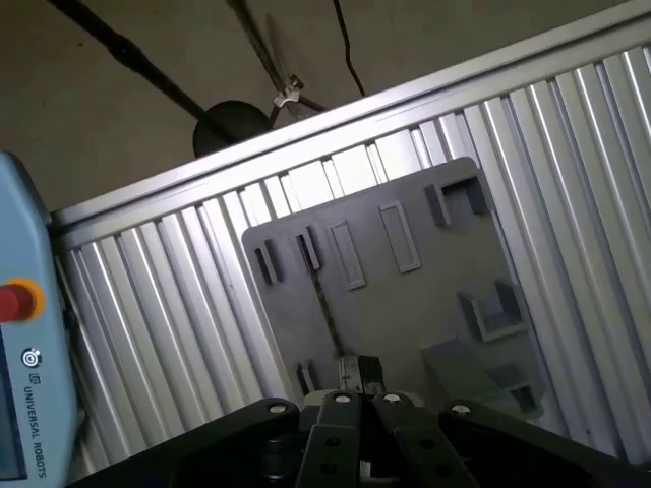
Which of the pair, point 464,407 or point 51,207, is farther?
point 51,207

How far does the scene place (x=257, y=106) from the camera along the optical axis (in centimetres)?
112.1

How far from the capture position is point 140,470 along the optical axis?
8.3 cm

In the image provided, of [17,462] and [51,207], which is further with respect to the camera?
[51,207]

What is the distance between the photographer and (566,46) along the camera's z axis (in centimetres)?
33.1

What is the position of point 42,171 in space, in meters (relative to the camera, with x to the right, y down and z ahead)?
(-0.821, -0.223, 1.150)

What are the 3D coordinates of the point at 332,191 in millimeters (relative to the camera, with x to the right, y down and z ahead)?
(5, -49, 348)

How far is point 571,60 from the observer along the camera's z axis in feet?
1.09

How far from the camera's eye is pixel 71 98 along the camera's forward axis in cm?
113.7

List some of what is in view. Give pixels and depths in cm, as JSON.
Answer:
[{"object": "grey fixture plate", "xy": [408, 306], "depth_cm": 34.1}]

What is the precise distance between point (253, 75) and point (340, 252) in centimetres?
94.5

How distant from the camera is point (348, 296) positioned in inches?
13.50

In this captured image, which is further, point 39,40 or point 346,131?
point 39,40

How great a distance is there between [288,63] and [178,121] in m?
0.35

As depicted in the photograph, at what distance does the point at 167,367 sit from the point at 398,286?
220 millimetres

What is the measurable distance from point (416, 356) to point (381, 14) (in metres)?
1.04

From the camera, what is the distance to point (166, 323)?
0.36 meters

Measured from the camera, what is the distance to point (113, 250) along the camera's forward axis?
14.12 inches
